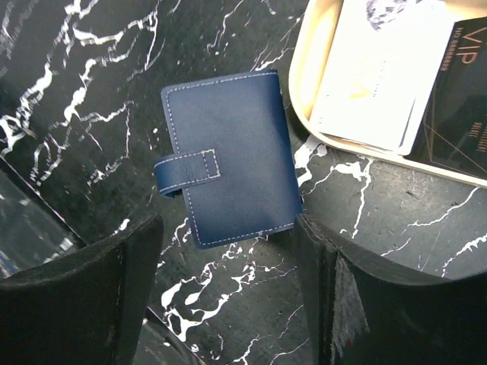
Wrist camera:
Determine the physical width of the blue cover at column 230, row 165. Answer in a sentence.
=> The true width of the blue cover at column 230, row 165 is 8.7cm.
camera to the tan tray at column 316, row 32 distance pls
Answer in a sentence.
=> From where the picture was taken, the tan tray at column 316, row 32 is about 17.8cm away.
